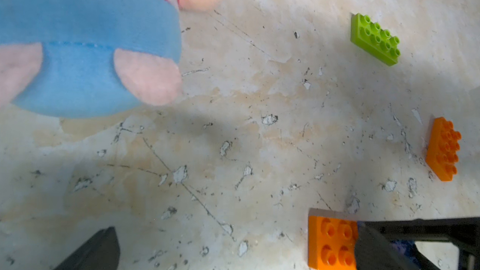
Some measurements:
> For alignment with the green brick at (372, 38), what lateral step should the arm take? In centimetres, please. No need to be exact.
14 cm right
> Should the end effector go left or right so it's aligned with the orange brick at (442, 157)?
right
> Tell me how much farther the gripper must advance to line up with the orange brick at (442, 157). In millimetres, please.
150 mm
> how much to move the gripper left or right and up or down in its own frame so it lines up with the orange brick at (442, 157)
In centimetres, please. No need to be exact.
22 cm right, 9 cm down
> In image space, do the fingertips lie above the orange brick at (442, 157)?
no
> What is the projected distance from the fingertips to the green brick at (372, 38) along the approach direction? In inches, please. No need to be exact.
8 in
